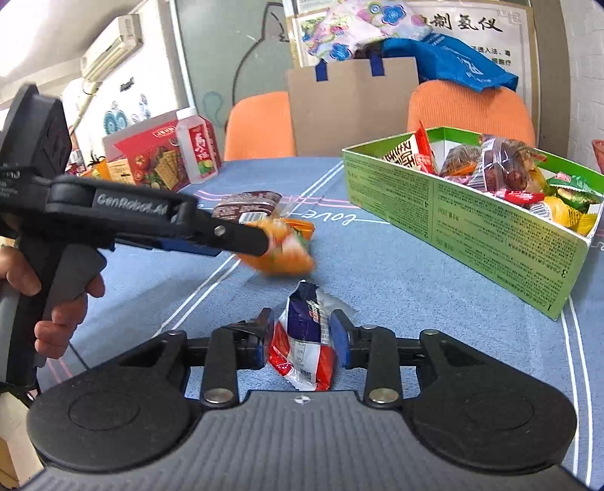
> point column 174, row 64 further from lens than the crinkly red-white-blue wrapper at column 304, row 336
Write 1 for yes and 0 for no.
1
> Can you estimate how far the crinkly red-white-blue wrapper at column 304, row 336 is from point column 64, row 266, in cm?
About 14.1cm.
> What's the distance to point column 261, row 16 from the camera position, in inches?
36.8in, roughly.
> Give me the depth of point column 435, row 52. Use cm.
Looks like 54.3cm.
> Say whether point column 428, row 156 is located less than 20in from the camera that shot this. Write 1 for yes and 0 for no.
1
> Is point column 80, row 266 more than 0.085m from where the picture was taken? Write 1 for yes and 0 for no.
1
